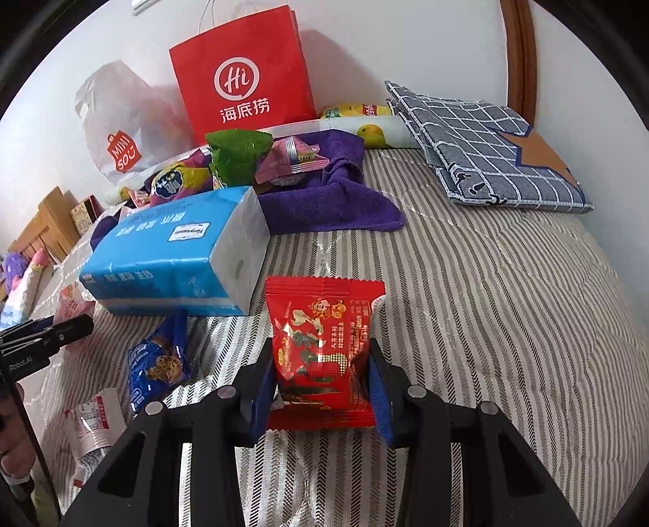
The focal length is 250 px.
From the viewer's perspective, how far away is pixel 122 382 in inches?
5.08

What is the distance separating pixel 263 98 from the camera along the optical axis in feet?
1.075

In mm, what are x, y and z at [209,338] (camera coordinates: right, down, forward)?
(-73, 37, 150)

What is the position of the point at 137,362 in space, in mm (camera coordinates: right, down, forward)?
(-115, 51, 120)

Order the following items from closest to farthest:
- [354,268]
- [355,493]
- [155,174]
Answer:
[355,493], [354,268], [155,174]

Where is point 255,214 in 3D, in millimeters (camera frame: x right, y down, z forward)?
(-49, -51, 178)

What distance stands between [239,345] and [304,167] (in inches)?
7.41

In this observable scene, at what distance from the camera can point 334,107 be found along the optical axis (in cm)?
39.5

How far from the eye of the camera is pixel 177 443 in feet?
0.198

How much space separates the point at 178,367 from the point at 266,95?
41.2 cm

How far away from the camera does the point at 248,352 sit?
14.0 centimetres

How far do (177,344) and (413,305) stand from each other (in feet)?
0.489

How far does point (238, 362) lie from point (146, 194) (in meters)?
0.337

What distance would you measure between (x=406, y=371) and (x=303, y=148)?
0.738 ft

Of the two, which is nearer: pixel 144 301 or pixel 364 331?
pixel 364 331

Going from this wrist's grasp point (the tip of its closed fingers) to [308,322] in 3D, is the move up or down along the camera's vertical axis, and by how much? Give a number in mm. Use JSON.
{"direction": "up", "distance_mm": 20}

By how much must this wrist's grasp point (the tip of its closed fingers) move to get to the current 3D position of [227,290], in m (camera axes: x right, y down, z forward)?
(-0.054, -0.032, 0.006)

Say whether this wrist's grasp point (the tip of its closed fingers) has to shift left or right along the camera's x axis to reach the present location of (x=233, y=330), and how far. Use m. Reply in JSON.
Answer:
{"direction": "left", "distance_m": 0.058}

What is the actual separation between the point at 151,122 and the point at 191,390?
491mm

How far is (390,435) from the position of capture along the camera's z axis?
6.3cm

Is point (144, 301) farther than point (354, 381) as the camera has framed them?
Yes

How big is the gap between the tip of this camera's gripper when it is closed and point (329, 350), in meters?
0.037

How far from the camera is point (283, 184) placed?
0.252 metres

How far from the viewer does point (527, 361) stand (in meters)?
0.105

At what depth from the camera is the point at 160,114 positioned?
334 millimetres

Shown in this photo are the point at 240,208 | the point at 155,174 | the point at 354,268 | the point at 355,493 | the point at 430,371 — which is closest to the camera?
the point at 355,493
